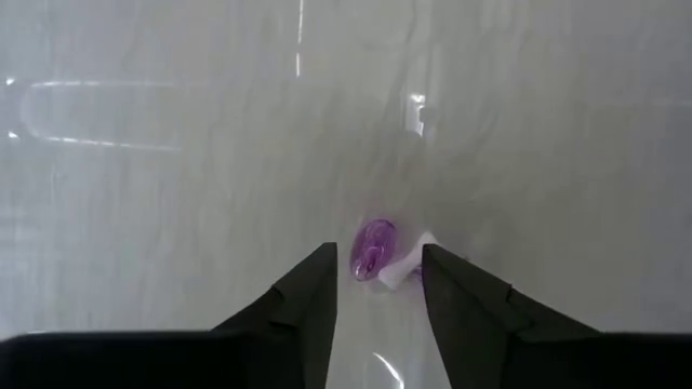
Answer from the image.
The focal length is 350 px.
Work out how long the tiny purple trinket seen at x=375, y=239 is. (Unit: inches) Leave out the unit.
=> 0.9
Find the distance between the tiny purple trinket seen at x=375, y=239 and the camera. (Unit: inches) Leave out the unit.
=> 5.1
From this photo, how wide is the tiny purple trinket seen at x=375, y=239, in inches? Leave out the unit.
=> 0.6
